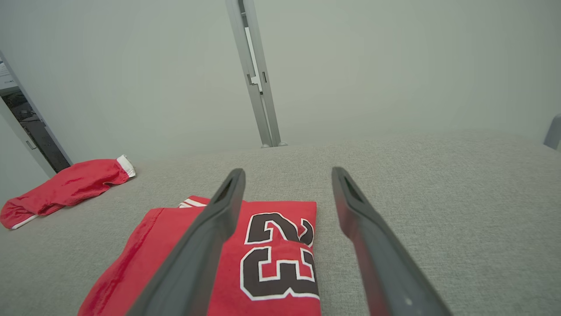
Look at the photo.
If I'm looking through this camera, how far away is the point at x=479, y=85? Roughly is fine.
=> 66 centimetres
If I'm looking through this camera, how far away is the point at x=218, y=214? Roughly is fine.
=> 8 centimetres
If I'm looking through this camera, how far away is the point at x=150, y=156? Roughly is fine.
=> 95 centimetres
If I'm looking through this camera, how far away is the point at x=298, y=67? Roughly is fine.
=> 71 centimetres
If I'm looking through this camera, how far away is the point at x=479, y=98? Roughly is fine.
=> 67 centimetres
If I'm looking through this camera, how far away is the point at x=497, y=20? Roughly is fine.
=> 57 centimetres
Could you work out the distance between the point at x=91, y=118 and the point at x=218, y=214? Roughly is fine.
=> 115 centimetres
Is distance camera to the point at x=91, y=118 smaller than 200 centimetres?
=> Yes
